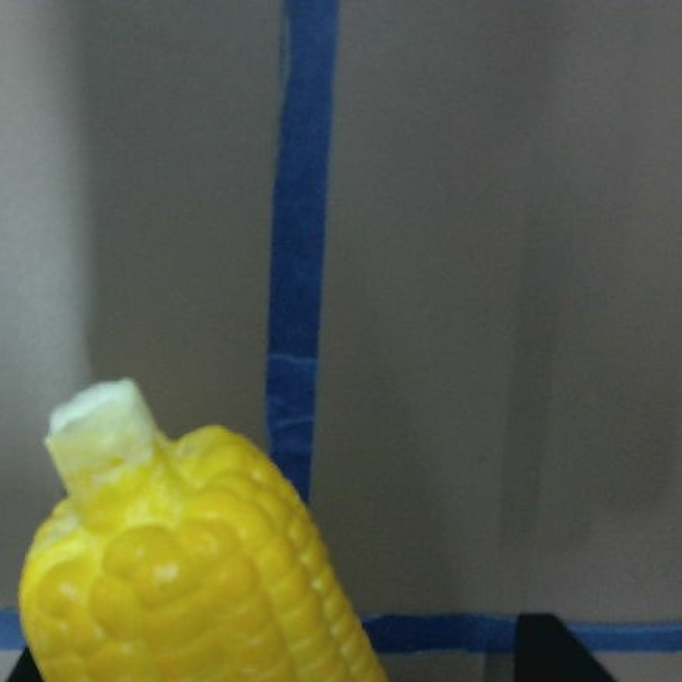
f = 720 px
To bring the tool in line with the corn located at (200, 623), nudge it left.
